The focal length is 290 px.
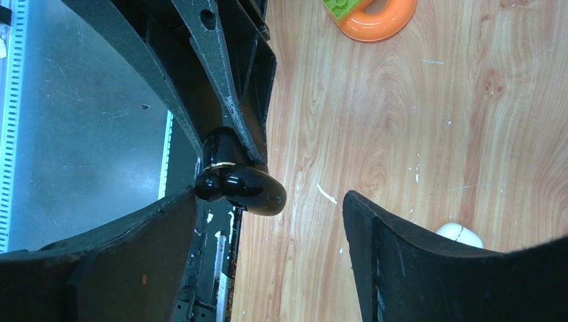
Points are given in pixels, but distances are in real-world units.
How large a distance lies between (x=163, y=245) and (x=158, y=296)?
0.057 feet

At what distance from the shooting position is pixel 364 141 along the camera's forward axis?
1.131 ft

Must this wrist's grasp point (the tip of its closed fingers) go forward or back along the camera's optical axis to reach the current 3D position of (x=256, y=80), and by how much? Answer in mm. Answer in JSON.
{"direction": "forward", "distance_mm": 35}

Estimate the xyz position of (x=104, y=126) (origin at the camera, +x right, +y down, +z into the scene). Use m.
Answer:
(-0.289, -0.054, 0.467)

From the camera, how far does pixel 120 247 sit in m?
0.078

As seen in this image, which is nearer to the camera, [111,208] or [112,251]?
[112,251]

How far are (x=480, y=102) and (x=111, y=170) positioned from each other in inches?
20.49

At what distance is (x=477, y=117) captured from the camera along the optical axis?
0.308 meters

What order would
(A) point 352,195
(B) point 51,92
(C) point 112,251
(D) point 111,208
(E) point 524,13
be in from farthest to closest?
(B) point 51,92 > (D) point 111,208 > (E) point 524,13 > (A) point 352,195 > (C) point 112,251

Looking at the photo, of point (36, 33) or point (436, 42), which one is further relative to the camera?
point (36, 33)

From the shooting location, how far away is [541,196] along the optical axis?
0.956 feet

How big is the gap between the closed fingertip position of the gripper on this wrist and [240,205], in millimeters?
16

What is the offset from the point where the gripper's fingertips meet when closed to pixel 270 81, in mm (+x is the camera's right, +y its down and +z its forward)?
(-1, -68, 37)

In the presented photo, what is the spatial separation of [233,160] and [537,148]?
1.055ft

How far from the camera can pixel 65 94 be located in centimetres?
49.4

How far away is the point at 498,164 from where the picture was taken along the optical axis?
303 millimetres

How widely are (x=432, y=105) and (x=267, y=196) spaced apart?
0.260 meters

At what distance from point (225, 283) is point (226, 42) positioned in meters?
0.344

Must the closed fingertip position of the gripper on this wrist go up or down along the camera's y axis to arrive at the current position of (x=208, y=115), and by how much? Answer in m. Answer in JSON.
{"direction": "up", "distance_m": 0.045}

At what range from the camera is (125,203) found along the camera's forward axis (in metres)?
0.454

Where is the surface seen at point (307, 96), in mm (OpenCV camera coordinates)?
(33, -79, 366)

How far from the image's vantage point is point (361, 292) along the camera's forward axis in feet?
0.372

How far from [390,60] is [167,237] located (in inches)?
12.57

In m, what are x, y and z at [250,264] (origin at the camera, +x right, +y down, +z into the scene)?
(-0.042, 0.143, 0.390)

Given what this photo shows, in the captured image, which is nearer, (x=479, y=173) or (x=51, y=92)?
(x=479, y=173)

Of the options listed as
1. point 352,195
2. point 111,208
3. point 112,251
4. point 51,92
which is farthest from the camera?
point 51,92

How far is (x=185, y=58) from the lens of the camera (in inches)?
6.89
